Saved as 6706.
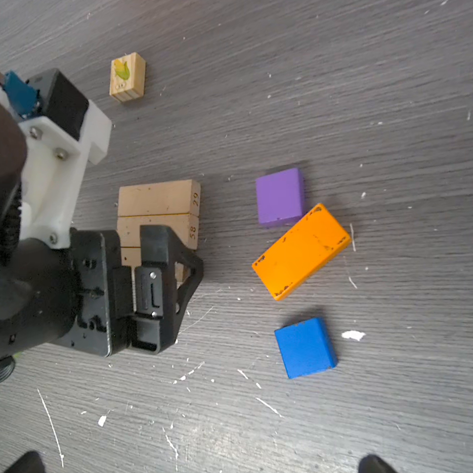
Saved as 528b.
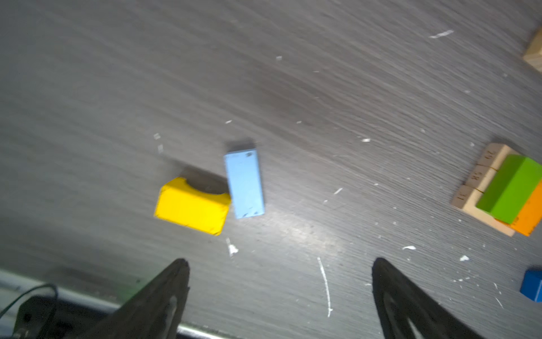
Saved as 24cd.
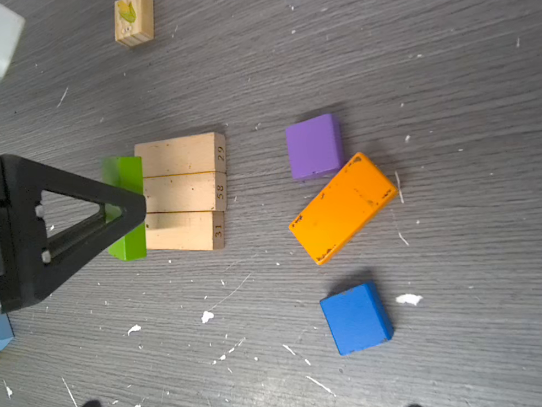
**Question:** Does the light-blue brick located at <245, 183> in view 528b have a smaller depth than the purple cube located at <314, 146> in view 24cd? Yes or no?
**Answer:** Yes.

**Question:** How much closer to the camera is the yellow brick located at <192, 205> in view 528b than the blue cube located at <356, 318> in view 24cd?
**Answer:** 35 mm.

